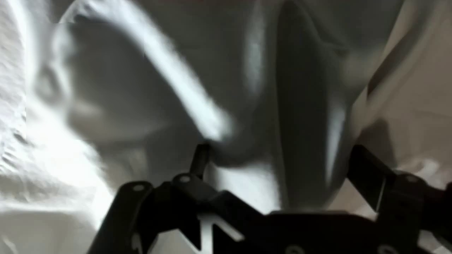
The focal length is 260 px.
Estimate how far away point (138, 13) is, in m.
0.116
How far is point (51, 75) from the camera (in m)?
0.133
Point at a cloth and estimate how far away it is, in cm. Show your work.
Location: (165, 76)
Endpoints: (26, 126), (360, 127)
Size in pixels = √((360 - 26)² + (127 - 126)²) = 334 px
True size ≈ 18.6 cm
Depth = focal length × true size / size in pixels = 260 × 18.6 / 334 = 14.5 cm
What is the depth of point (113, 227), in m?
0.087
